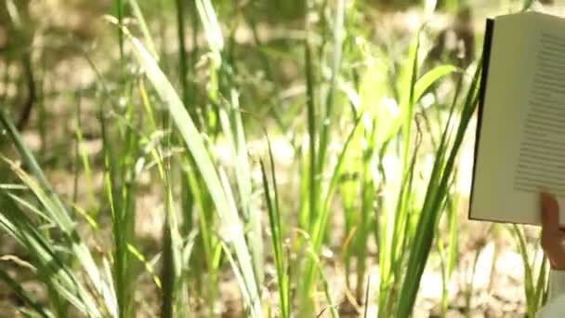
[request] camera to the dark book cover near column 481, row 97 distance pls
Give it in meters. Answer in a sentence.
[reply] I'd say 1.45 m.
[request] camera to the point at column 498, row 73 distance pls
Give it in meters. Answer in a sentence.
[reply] I'd say 1.45 m.
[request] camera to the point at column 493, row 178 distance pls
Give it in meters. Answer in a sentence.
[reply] I'd say 1.47 m.
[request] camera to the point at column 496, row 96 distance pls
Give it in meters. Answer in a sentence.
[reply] I'd say 1.46 m.
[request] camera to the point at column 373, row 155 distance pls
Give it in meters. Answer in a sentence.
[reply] I'd say 1.66 m.
